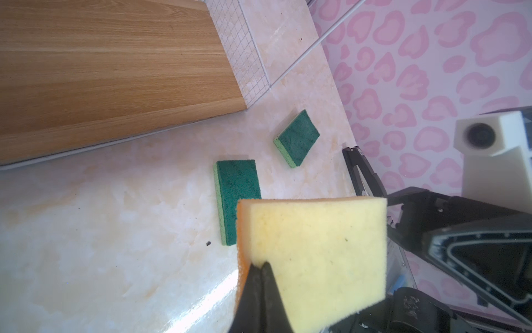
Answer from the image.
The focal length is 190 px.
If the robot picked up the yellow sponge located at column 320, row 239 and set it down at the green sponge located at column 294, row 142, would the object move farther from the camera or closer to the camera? farther
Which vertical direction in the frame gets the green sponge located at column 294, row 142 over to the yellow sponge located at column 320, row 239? down
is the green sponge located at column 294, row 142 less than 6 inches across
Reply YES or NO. YES.
